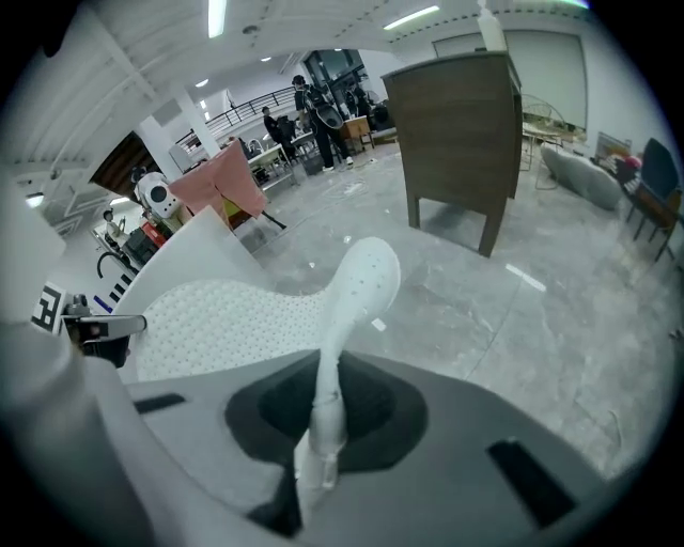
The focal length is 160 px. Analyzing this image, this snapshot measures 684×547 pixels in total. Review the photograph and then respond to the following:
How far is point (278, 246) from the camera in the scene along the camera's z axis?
1.29m

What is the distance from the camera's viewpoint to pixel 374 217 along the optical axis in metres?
1.06

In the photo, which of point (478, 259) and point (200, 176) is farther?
point (200, 176)

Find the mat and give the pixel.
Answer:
(230, 326)

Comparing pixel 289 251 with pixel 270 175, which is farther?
pixel 270 175

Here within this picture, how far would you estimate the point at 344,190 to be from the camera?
1.61 m

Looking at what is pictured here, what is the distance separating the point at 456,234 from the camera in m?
0.70

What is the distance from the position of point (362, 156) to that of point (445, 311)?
322.6cm

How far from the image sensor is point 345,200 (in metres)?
1.43

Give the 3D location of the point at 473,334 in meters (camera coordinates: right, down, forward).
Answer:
(0.454, 0.203, 0.409)

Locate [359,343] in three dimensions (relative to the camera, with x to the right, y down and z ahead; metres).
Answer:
(0.090, 0.253, 0.544)

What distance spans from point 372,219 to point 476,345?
0.91 metres

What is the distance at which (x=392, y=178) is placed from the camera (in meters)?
1.44

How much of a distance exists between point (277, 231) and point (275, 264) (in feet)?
1.85

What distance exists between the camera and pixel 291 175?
8.778 ft

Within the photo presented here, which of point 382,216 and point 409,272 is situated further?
point 382,216

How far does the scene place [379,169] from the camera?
5.871 ft

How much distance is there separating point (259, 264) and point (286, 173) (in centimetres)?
235.6
